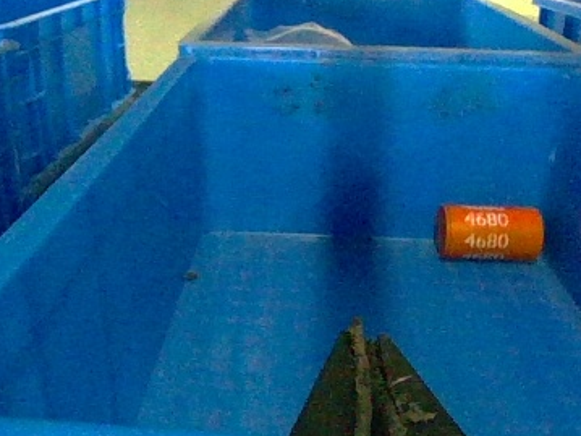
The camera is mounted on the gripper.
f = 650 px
**Question:** length the orange cap please
I need it in cm.
**Answer:** 8.4 cm

**Question:** Does the orange cap have a width larger than 6.1 cm?
**Answer:** no

**Question:** How far is the orange cap from where the picture was taken? I need it in cm.
**Answer:** 51.8 cm

